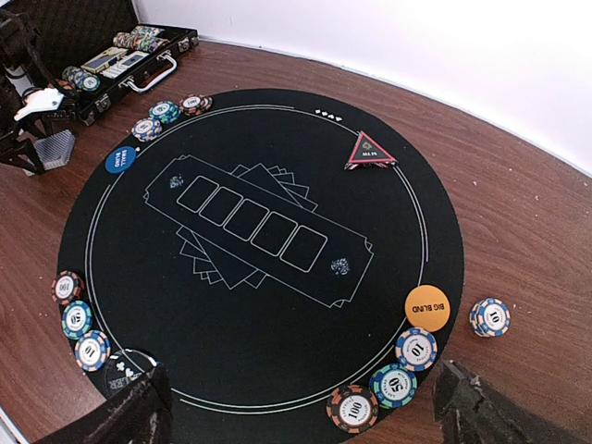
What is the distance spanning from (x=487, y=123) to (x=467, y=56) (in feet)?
0.390

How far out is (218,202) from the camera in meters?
0.350

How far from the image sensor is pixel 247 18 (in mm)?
524

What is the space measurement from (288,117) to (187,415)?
38.7 cm

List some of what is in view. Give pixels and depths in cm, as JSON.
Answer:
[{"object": "orange button", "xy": [425, 308], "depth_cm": 28.3}, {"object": "open black case", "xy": [112, 55], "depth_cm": 51.5}, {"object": "red triangle marker", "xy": [370, 151], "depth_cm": 38.3}, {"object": "blue button", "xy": [118, 160], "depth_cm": 38.0}]

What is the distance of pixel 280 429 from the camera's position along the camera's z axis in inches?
8.94

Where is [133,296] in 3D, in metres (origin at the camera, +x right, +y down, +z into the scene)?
(-0.172, 0.079, 0.286)

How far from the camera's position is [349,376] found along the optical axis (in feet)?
0.833

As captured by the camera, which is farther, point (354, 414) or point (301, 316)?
point (301, 316)

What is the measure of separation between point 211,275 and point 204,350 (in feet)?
0.248

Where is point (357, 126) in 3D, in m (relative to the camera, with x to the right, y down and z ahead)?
(0.080, -0.131, 0.423)

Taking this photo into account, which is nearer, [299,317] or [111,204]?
[299,317]

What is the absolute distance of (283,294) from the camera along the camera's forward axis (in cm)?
29.4

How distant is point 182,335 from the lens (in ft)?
0.882

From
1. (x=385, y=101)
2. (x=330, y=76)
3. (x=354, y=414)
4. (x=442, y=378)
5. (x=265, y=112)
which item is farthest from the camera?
(x=330, y=76)

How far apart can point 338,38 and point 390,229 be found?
0.365 metres

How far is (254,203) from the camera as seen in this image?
0.350m

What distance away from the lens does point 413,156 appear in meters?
0.395
